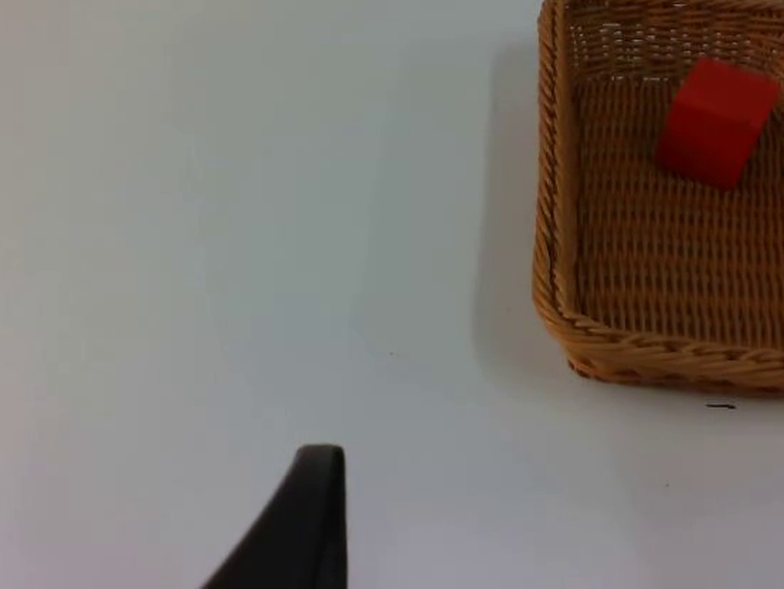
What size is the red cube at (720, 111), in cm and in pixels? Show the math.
Actual size ≈ 6.7 cm
Endpoints: (696, 180), (736, 67)
Apparent size = √((736 − 696)² + (180 − 67)²) = 120 px
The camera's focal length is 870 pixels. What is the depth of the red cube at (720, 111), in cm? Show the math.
Distance = focal length × actual size ÷ apparent size = 870 × 6.7 ÷ 120 = 48.6 cm
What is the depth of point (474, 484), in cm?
41.7
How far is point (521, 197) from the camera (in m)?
0.54
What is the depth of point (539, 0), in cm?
67.0
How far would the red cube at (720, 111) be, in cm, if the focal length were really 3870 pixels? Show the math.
Distance = focal length × actual size ÷ apparent size = 3870 × 6.7 ÷ 120 = 216.1 cm
